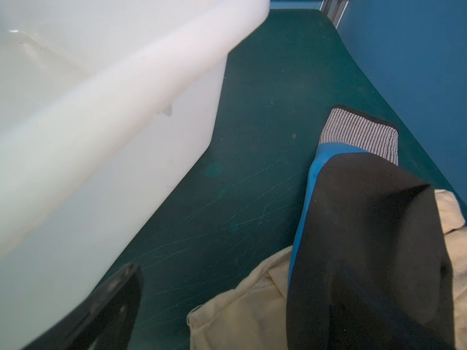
> left or right of the gripper, the black-and-blue glove near [375, 212]?
right
> how much further forward from the jaw tips to the black-and-blue glove near [375, 212]
Looks like 0.062 metres.
> How far in front of the end effector tip, along its axis, is the cream glove near [238, 312]?
0.014 metres ahead.
> Horizontal and vertical move so the jaws point at the cream glove near [238, 312]?
Adjust 0.004 metres right and 0.053 metres down.
